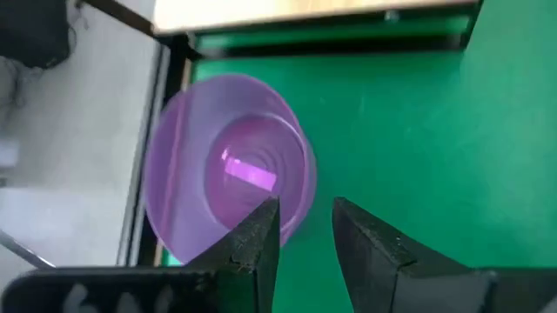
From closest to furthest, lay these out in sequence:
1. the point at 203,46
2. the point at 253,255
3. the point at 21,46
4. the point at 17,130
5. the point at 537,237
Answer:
the point at 253,255 < the point at 537,237 < the point at 203,46 < the point at 21,46 < the point at 17,130

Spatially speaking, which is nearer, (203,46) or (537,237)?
(537,237)

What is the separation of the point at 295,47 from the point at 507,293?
0.192m

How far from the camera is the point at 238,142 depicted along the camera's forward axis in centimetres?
20.7

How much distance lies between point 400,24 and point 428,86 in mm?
39

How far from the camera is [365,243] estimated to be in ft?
0.238

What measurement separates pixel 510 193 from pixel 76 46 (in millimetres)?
2172

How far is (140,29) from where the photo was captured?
19.8 cm

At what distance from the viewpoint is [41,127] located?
175.3 cm

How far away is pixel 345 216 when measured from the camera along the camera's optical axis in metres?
0.087

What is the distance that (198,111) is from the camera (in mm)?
199

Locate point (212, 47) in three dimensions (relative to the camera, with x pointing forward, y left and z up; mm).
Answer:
(219, 53, 87)

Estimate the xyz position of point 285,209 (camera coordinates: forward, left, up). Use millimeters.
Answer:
(188, -3, -33)

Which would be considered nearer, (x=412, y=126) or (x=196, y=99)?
(x=412, y=126)

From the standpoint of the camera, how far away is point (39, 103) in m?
1.791

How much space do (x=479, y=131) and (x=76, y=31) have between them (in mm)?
2220

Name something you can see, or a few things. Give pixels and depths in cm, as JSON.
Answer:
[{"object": "purple bowl", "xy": [231, 165], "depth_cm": 21.0}]

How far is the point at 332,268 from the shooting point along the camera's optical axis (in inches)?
6.99
